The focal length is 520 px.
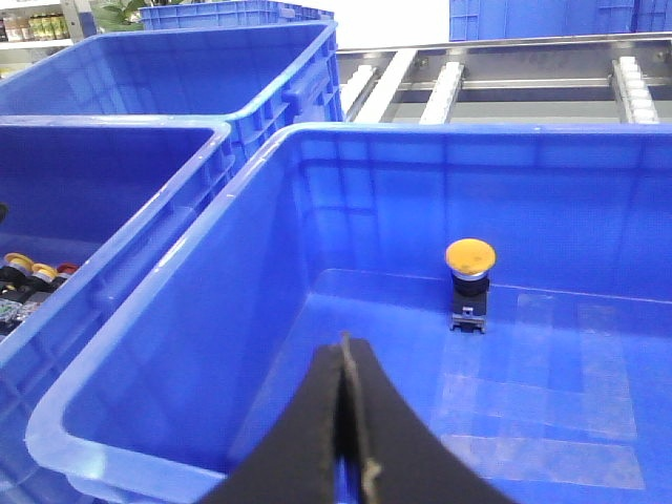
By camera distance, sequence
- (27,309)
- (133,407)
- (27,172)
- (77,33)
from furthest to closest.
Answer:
(77,33) > (27,172) > (27,309) > (133,407)

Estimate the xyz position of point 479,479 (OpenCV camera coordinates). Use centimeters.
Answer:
(1.8, 3.0, 6.6)

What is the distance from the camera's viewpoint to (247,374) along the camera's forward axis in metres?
0.41

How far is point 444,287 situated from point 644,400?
0.18 m

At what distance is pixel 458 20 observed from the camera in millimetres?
1363

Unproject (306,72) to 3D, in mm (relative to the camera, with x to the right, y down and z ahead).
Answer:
(-32, -200, 620)

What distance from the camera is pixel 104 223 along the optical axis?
0.60 metres

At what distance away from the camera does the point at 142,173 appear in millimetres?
538

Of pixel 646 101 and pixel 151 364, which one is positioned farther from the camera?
pixel 646 101

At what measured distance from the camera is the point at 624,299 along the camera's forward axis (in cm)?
45.2

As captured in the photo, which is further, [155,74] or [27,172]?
[155,74]

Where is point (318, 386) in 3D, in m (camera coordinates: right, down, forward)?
(-0.003, 0.026, 0.091)

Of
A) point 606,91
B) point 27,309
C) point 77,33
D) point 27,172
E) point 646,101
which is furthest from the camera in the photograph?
point 77,33

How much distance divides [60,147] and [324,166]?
0.969 feet

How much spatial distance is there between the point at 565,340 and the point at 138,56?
0.75 meters

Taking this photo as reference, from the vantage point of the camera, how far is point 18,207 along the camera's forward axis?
0.64 meters

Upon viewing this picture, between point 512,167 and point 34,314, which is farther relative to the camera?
point 512,167

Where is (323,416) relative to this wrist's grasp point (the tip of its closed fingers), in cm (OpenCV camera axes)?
(-0.4, -0.4, -3.4)

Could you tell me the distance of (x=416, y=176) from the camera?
0.44m

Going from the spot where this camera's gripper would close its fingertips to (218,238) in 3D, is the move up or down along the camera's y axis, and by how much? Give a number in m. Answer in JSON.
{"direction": "up", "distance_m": 0.033}

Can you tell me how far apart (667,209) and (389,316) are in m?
0.24

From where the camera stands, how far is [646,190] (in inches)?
15.33

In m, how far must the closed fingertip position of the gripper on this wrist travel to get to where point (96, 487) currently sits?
0.16

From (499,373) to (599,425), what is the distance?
0.08m

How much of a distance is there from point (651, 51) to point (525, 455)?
867mm

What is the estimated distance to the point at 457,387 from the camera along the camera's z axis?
1.353 ft

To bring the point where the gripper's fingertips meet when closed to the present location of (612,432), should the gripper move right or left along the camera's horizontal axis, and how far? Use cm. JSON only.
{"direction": "right", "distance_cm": 19.3}
